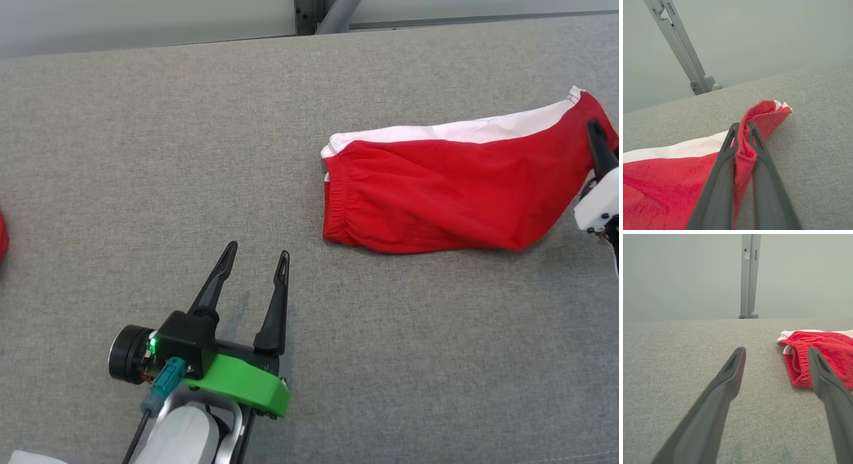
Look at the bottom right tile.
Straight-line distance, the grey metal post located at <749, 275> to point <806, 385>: 57 cm.
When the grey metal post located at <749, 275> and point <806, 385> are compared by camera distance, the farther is the grey metal post located at <749, 275>.
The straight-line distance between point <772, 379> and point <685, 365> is 13 cm.
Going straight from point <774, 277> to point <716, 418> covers 70 cm.
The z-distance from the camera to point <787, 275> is 66 cm.
